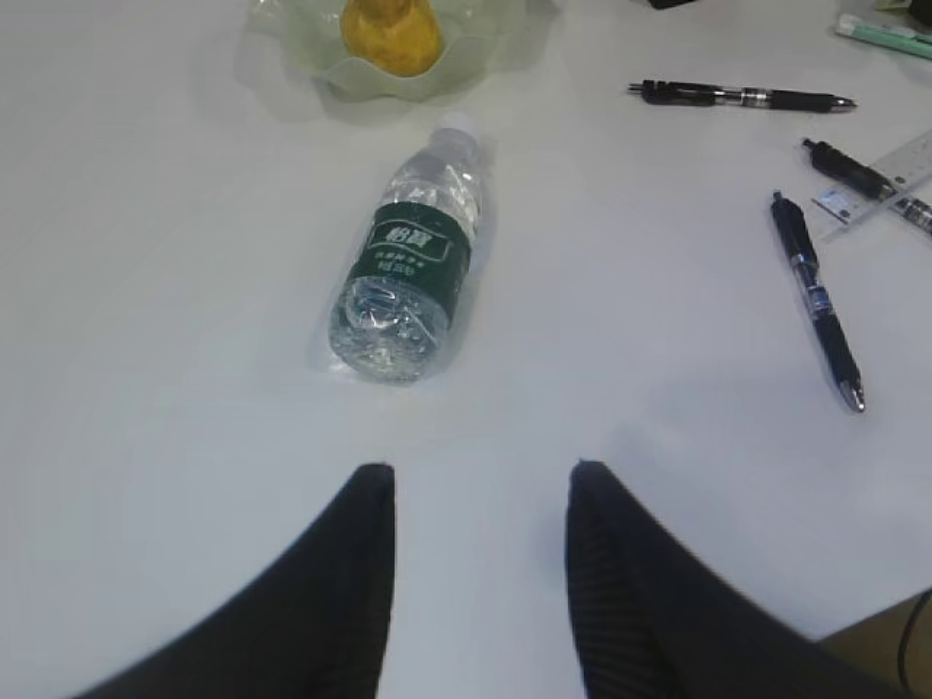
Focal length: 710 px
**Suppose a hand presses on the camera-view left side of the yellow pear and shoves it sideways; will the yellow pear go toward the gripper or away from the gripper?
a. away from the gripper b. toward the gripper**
b

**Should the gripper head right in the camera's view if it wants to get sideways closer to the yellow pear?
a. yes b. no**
b

